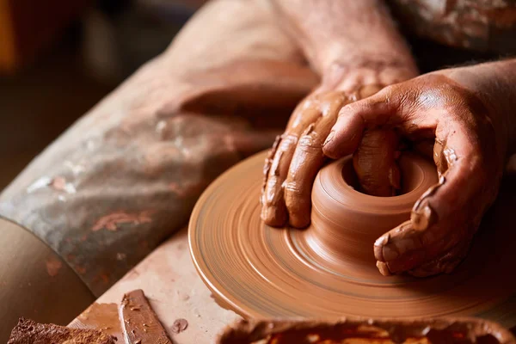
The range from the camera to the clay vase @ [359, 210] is 25.7 inches.
